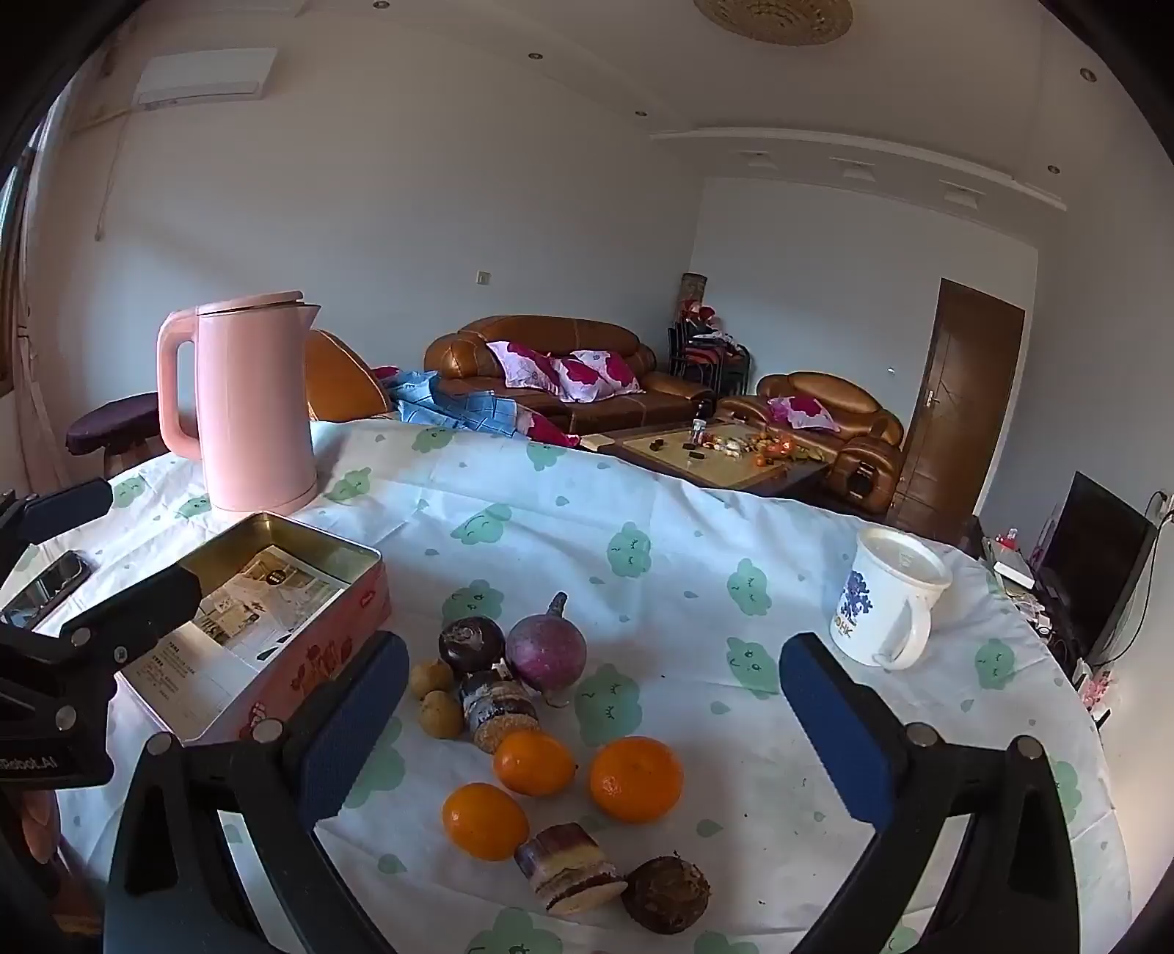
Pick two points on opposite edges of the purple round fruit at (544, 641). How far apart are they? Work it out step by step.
Actual size ≈ 4.9 cm
Endpoints: (526, 617), (575, 683)
Size in the image = √((575 - 526)² + (683 - 617)²) = 82 px
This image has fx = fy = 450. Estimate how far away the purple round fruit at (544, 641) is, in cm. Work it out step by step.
Depth = focal length · actual size / size in the image = 450 · 4.9 / 82 = 26.9 cm
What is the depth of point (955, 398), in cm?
294.4
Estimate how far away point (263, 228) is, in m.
1.533
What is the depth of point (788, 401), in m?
3.265
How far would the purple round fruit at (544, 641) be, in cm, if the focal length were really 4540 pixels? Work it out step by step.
Depth = focal length · actual size / size in the image = 4540 · 4.9 / 82 = 271.3 cm
